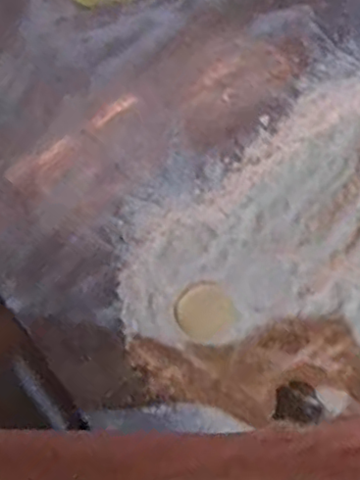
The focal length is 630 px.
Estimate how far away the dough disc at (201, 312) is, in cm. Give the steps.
Opposite edges: (181, 329), (228, 294)
True size ≈ 5.0 cm
Size in pixels = √((228 − 181)² + (329 − 294)²) = 59 px
Distance from the camera = focal length × true size / size in pixels = 630 × 5.0 / 59 = 53.4 cm
